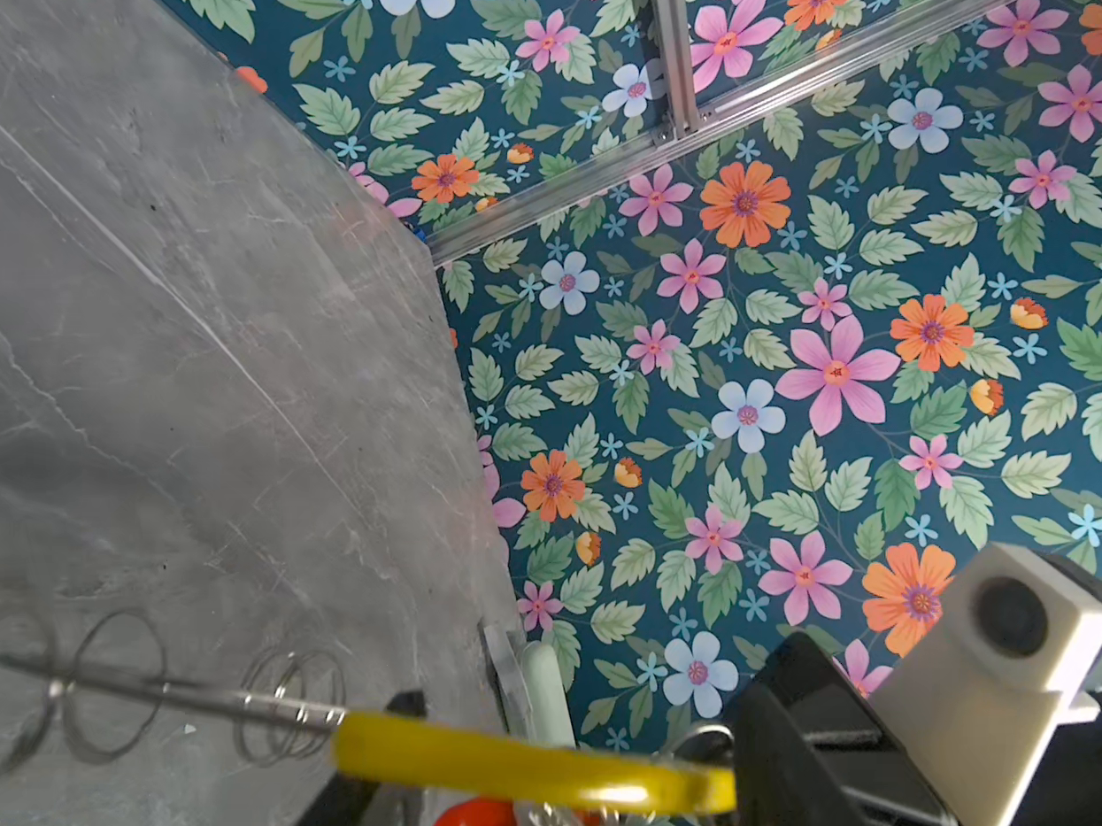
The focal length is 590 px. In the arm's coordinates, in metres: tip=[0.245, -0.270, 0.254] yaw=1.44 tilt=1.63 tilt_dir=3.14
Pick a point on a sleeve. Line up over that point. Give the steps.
Sleeve: pixel (535, 761)
Where the gripper would land: left of the picture
Error right in the picture: about -0.016 m, after correcting for the viewing angle (in raw pixels, the point is right of the landing spot)
Error up in the picture: about -0.018 m
Picture right, in the arm's axes = (cos(yaw), sin(yaw)) = (cos(1.44), sin(1.44)) = (0.130, 0.991)
Picture up, in the arm's axes = (-sin(yaw), cos(yaw)) = (-0.991, 0.130)
Move = error right * picture right + error up * picture up = -0.016 * (0.130, 0.991) + (-0.018) * (-0.991, 0.130) = (0.016, -0.018) m
Target = tip + move = (0.245, -0.270) + (0.016, -0.018) = (0.261, -0.288) m
Distance to move = sqrt(0.016^2 + (-0.018)^2) = 0.024 m
Already lined up (within 0.02 m)? 0.024 >= 0.02, so no
